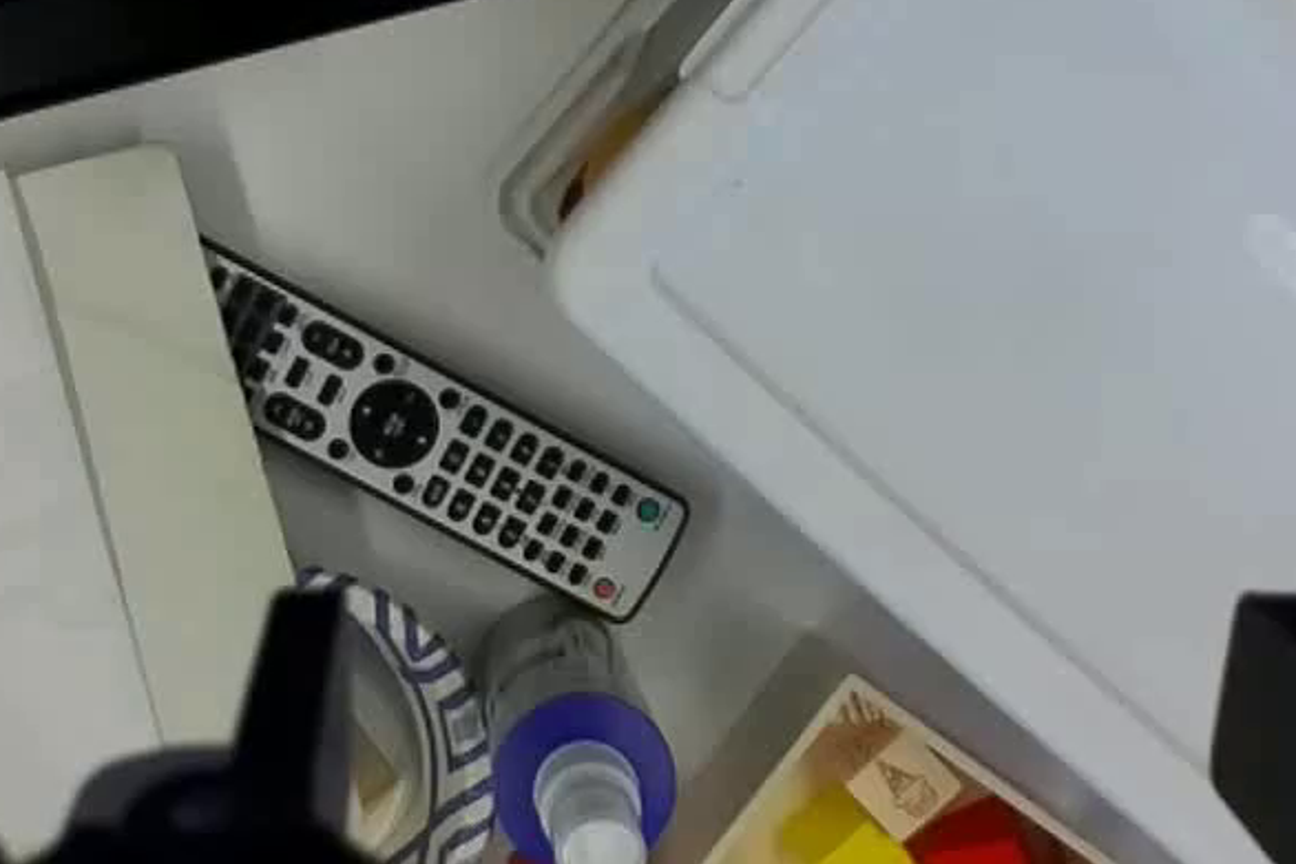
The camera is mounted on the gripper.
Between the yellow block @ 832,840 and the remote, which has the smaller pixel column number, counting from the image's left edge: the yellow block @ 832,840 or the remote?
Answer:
the remote
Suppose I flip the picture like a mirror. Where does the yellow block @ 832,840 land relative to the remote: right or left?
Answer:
left
